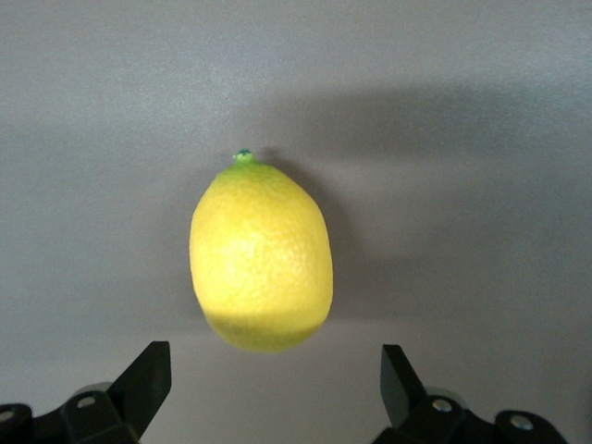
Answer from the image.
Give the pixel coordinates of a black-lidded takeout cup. not in frame
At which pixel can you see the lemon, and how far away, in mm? column 261, row 260, 129 mm
